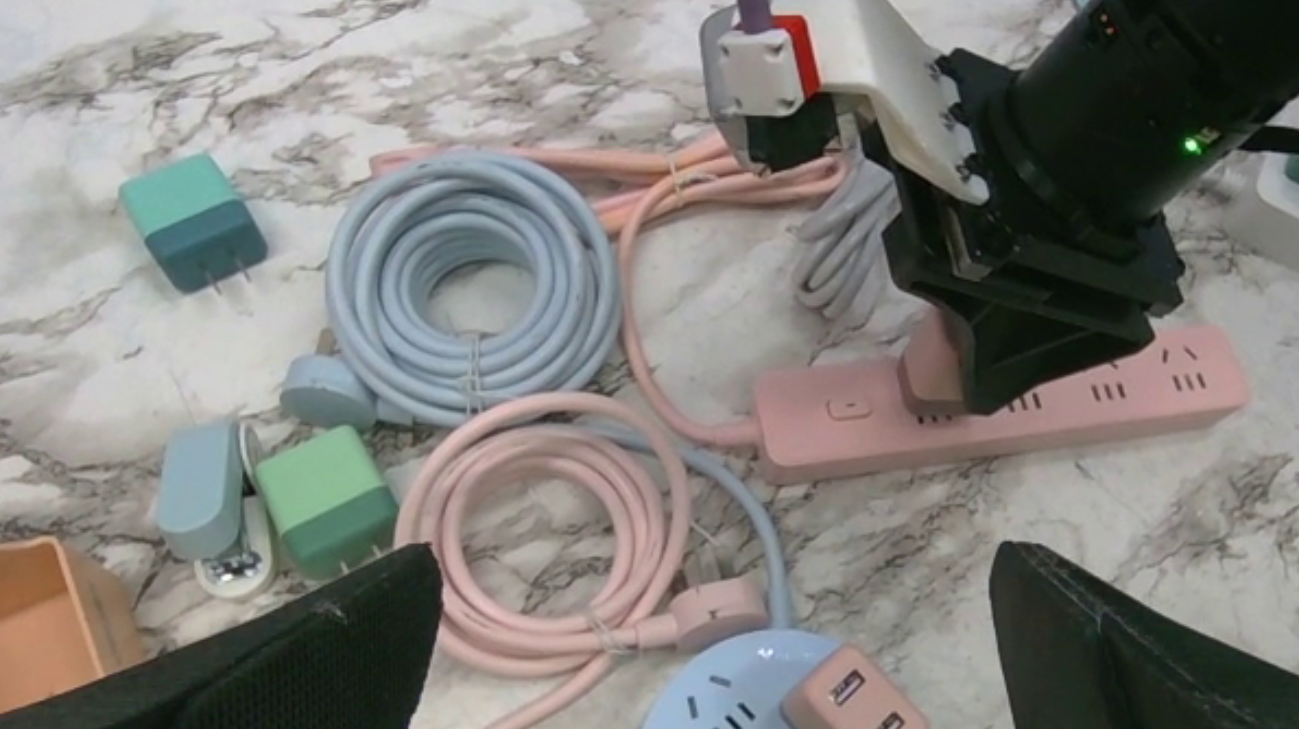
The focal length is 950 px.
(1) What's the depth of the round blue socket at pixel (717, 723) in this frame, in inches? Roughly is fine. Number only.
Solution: 13
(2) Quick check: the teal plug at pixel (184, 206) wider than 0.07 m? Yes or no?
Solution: no
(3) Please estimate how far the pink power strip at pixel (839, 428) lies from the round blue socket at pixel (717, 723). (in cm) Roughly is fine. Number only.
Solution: 13
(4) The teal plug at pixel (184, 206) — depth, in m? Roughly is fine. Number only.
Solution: 0.39
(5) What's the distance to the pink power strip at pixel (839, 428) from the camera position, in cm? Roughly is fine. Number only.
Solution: 39
